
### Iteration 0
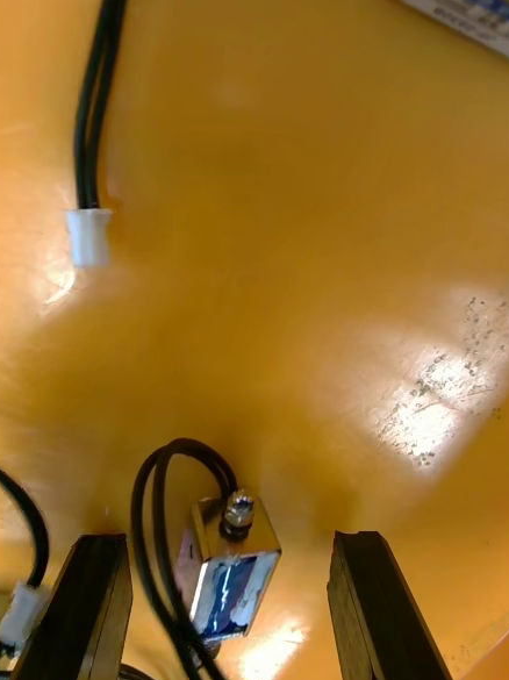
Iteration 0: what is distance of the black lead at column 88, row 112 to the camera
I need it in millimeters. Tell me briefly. Maybe 63 mm.

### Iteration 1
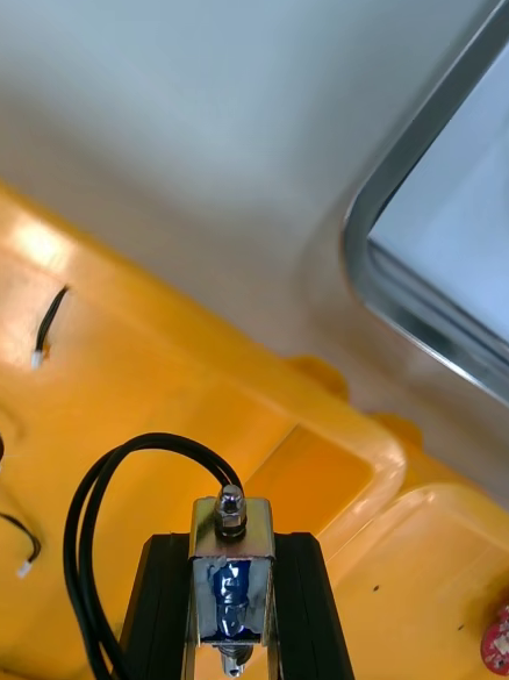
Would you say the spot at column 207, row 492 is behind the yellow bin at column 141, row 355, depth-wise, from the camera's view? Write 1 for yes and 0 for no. 1
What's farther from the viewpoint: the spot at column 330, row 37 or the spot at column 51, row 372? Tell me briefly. Probably the spot at column 51, row 372.
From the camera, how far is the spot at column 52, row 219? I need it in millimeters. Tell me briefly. Approximately 141 mm.
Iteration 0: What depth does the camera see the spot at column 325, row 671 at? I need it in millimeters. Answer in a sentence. The depth is 132 mm.
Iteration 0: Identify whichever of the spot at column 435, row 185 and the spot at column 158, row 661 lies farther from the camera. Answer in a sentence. The spot at column 158, row 661 is the farther one.
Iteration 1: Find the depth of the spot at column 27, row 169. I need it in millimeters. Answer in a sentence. It's 192 mm away.
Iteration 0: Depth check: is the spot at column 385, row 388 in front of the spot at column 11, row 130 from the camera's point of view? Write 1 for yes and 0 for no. 0
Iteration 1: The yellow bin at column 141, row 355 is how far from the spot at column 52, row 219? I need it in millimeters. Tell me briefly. Approximately 100 mm.
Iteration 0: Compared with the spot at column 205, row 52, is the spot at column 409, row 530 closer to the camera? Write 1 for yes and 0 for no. 0
